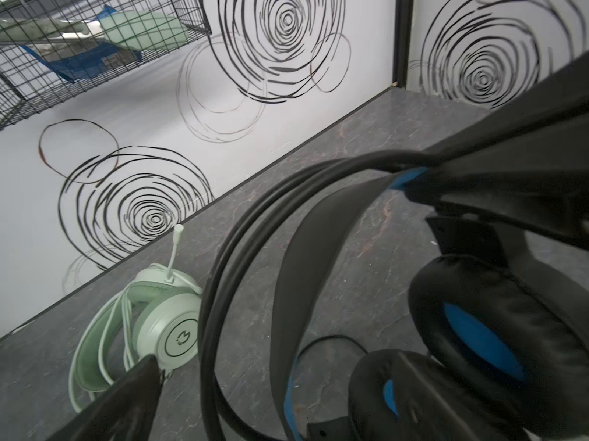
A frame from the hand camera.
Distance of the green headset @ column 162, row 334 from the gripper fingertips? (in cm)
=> 27.3 centimeters
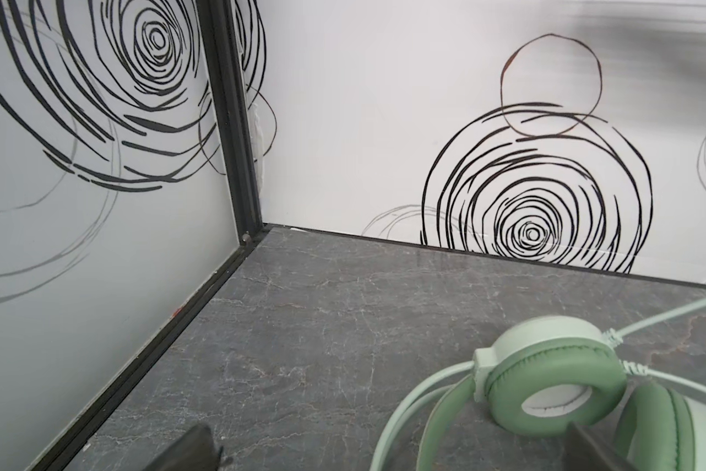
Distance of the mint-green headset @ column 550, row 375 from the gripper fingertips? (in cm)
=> 19.7 centimeters
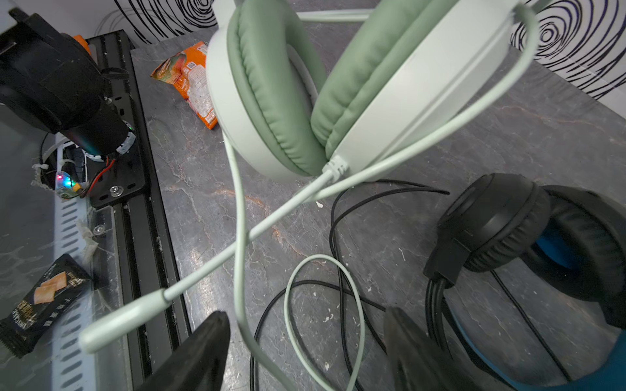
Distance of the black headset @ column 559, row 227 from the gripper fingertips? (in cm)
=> 25.3 centimeters
